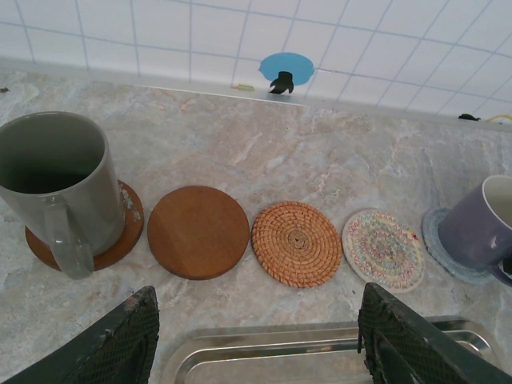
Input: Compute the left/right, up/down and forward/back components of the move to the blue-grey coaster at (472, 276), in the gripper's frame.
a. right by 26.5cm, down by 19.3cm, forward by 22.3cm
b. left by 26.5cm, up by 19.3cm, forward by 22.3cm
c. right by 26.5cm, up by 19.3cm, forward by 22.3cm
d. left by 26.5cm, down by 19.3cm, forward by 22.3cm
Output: a
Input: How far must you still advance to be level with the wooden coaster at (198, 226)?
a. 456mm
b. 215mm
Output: b
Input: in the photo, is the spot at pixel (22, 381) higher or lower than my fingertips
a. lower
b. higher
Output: a
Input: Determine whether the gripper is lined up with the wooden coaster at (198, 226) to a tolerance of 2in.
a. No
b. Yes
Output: a
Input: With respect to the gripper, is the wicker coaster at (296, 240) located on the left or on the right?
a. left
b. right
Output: b
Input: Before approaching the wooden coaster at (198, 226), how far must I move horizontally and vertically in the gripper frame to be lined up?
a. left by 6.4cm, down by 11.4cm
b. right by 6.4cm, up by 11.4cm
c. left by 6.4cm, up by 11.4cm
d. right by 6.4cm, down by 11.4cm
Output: a
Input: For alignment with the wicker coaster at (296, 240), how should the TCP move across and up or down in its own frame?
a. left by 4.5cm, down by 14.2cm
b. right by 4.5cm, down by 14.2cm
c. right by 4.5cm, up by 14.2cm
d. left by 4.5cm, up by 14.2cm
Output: b
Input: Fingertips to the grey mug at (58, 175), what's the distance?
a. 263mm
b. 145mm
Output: a
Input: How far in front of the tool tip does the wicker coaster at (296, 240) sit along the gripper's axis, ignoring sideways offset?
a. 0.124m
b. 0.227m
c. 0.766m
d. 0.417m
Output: b
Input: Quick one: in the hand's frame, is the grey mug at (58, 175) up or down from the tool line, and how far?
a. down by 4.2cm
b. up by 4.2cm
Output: a
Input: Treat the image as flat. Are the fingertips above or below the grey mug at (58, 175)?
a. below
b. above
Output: a
